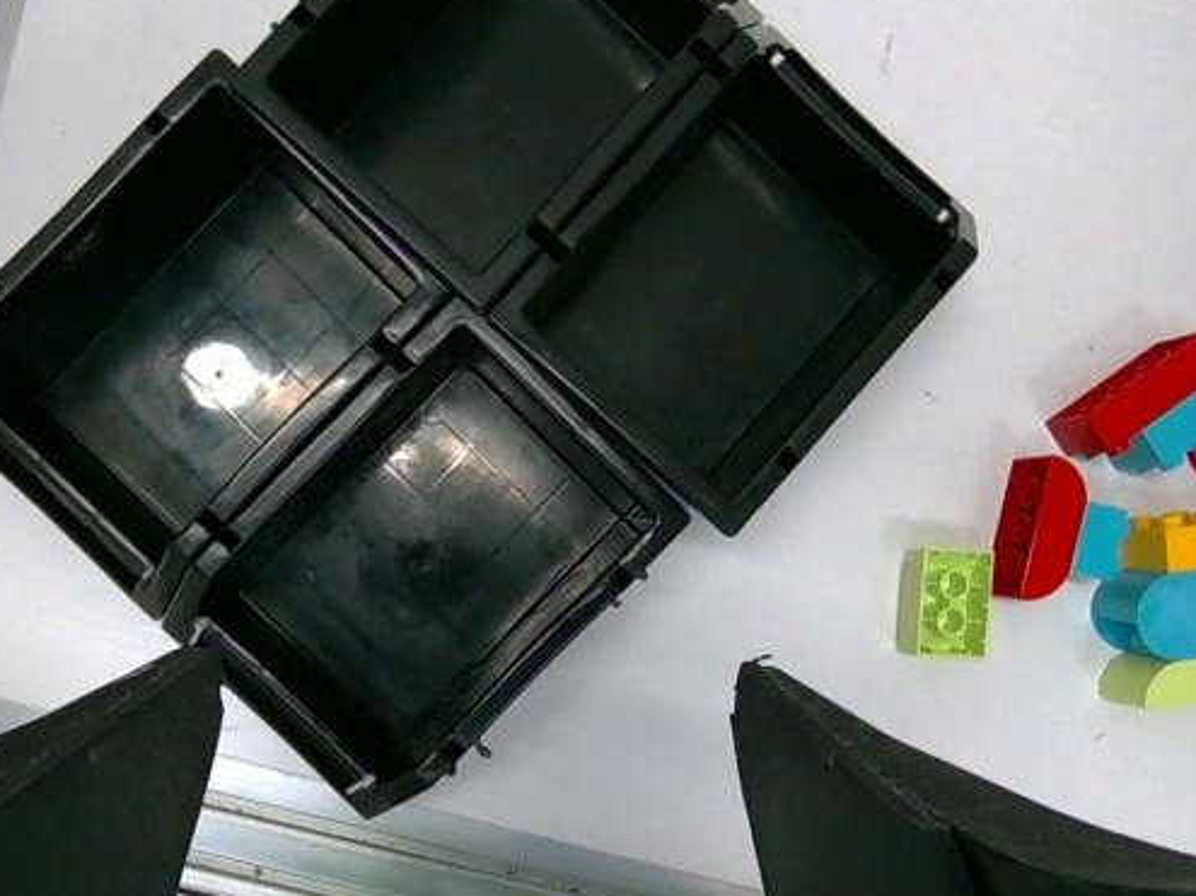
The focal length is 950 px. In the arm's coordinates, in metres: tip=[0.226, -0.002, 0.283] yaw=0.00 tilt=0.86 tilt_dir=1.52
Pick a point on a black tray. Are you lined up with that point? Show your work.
Black tray: pixel (453, 532)
Spot straight below the gripper: (466, 596)
Error right in the image: about -0.006 m
Error up in the image: about 0.029 m
Image right, in the arm's axes = (cos(yaw), sin(yaw)) = (cos(0.00), sin(0.00)) = (1.000, 0.000)
Image up, in the arm's axes = (-sin(yaw), cos(yaw)) = (0.000, 1.000)
Move = error right * image right + error up * image up = -0.006 * (1.000, 0.000) + 0.029 * (0.000, 1.000) = (-0.006, 0.029) m
New position = tip + move = (0.226, -0.002) + (-0.006, 0.029) = (0.220, 0.027) m
Length of the move = sqrt((-0.006)^2 + 0.029^2) = 0.030 m
Lined up (within 0.02 m)? 0.030 >= 0.02, so no
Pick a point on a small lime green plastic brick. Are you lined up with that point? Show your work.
Small lime green plastic brick: pixel (948, 585)
Spot straight below the gripper: (466, 596)
Error right in the image: about 0.214 m
Error up in the image: about 0.007 m
Image right, in the arm's axes = (cos(yaw), sin(yaw)) = (cos(0.00), sin(0.00)) = (1.000, 0.000)
Image up, in the arm's axes = (-sin(yaw), cos(yaw)) = (0.000, 1.000)
Move = error right * image right + error up * image up = 0.214 * (1.000, 0.000) + 0.007 * (0.000, 1.000) = (0.214, 0.007) m
New position = tip + move = (0.226, -0.002) + (0.214, 0.007) = (0.440, 0.005) m
Length of the move = sqrt(0.214^2 + 0.007^2) = 0.214 m
Lined up (within 0.02 m)? 0.214 >= 0.02, so no
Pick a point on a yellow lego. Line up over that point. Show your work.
Yellow lego: pixel (1189, 539)
Spot straight below the gripper: (466, 596)
Error right in the image: about 0.310 m
Error up in the image: about 0.028 m
Image right, in the arm's axes = (cos(yaw), sin(yaw)) = (cos(0.00), sin(0.00)) = (1.000, 0.000)
Image up, in the arm's axes = (-sin(yaw), cos(yaw)) = (0.000, 1.000)
Move = error right * image right + error up * image up = 0.310 * (1.000, 0.000) + 0.028 * (0.000, 1.000) = (0.310, 0.028) m
New position = tip + move = (0.226, -0.002) + (0.310, 0.028) = (0.536, 0.026) m
Length of the move = sqrt(0.310^2 + 0.028^2) = 0.311 m
Lined up to begin with (within 0.02 m)? 0.311 >= 0.02, so no
